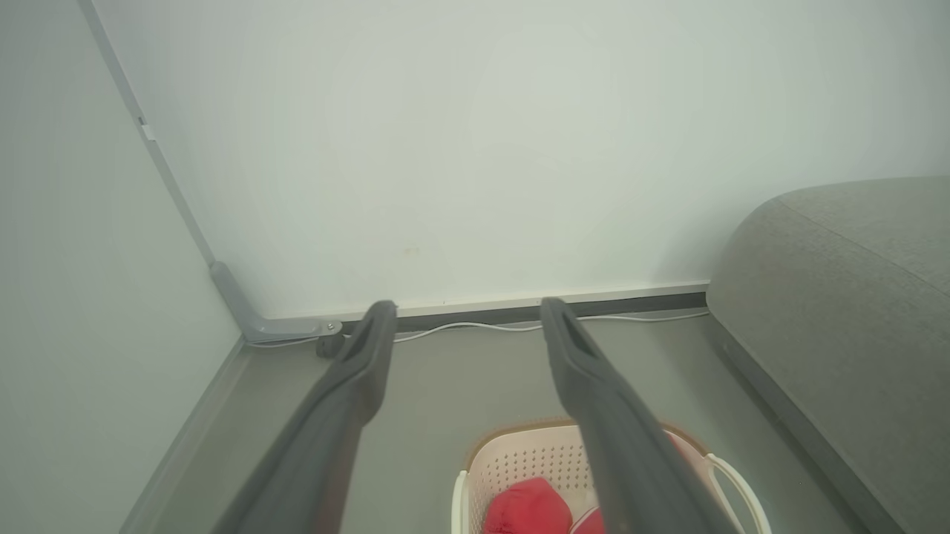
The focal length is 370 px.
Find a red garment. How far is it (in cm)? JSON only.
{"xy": [526, 508], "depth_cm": 46.4}
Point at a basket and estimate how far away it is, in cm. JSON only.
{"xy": [519, 460], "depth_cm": 49.4}
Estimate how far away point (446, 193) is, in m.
0.690
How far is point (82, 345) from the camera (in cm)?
44.6
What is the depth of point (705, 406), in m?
0.648
